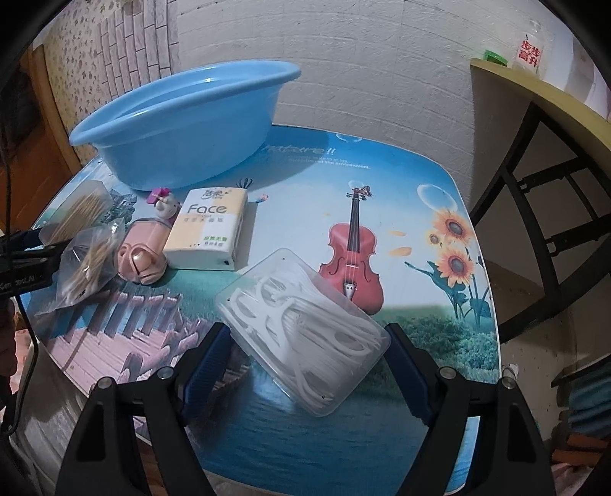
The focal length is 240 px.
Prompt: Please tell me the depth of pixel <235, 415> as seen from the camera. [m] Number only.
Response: 0.096

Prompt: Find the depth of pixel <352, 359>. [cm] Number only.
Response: 9.8

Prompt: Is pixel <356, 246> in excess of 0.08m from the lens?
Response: Yes

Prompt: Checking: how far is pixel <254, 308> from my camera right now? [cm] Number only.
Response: 11.3

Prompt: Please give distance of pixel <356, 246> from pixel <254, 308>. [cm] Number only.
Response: 8.7

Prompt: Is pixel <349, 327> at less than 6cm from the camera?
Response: No

